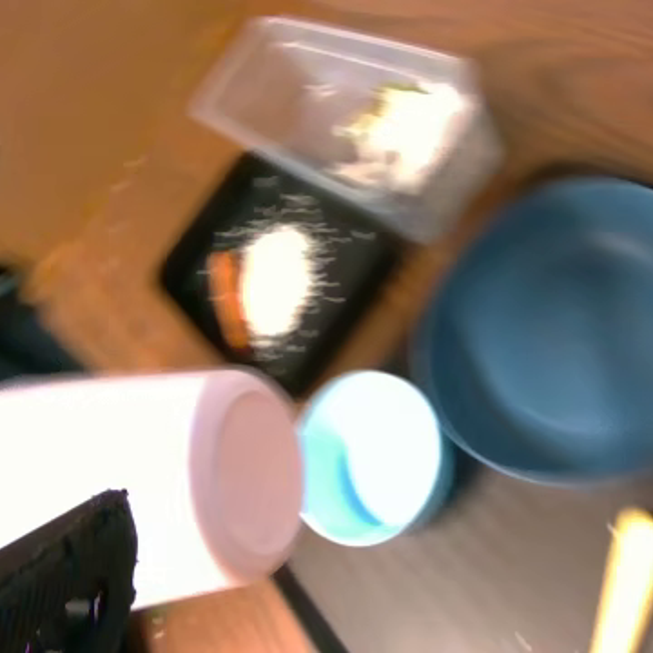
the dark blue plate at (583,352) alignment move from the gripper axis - 12.8 centimeters to the right, 11.5 centimeters down.
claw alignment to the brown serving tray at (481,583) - 5.6 centimeters to the right, 24.2 centimeters down.
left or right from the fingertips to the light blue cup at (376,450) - Left.
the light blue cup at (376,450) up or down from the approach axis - Down.
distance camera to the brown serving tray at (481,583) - 38.3 centimeters.
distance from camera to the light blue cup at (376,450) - 45.9 centimeters.
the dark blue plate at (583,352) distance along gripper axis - 28.9 centimeters.
